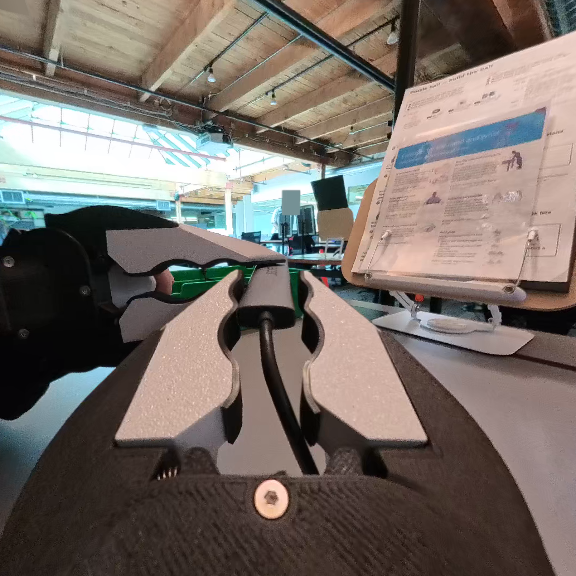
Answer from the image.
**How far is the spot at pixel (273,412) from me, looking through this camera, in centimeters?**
28.2 cm

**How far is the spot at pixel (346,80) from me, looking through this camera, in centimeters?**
483.1 cm

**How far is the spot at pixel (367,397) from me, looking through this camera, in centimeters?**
7.2 cm

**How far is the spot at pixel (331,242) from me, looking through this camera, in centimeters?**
463.4 cm

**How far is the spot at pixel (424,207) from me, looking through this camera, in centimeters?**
51.0 cm

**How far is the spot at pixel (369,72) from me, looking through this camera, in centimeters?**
396.0 cm

